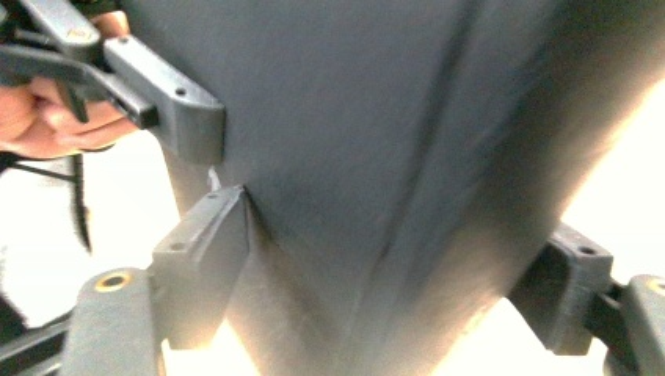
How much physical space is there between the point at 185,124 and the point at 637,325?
11.6 cm

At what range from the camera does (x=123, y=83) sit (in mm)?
110

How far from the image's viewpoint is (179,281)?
0.065 metres

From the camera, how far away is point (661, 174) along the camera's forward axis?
25.2cm

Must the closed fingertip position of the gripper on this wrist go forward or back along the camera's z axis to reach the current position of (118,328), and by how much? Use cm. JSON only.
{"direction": "back", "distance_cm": 6.1}

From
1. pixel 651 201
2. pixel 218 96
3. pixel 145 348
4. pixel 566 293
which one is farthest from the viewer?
pixel 651 201

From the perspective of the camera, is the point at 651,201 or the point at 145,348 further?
the point at 651,201

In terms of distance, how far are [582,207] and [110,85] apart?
0.293 meters

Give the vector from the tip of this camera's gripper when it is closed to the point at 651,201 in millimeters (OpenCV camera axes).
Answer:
(219, 3, 129)

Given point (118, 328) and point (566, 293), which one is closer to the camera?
point (118, 328)

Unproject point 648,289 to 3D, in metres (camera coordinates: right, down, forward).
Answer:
(0.062, 0.020, 0.066)

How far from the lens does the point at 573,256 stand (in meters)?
0.075

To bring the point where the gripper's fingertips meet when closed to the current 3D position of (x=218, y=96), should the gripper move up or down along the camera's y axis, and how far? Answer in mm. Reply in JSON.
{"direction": "up", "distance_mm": 35}

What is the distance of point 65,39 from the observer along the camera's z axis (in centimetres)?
10.8

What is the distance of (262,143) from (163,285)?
0.149 feet

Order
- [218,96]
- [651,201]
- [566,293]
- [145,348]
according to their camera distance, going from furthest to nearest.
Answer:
[651,201]
[218,96]
[566,293]
[145,348]

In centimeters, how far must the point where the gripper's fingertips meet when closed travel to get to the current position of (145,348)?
7.5

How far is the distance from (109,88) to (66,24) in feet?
0.095

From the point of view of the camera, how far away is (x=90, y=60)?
0.370 feet

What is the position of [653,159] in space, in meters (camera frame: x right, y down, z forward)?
(0.251, -0.022, 0.265)

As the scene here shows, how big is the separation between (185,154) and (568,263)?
0.360 feet

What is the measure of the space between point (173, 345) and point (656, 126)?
386mm

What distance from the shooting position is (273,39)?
77mm

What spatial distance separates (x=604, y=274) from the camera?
0.247ft

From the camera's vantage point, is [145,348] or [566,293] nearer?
[145,348]

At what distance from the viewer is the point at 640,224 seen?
0.760 feet

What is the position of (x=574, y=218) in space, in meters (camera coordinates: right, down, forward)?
(0.174, 0.022, 0.242)
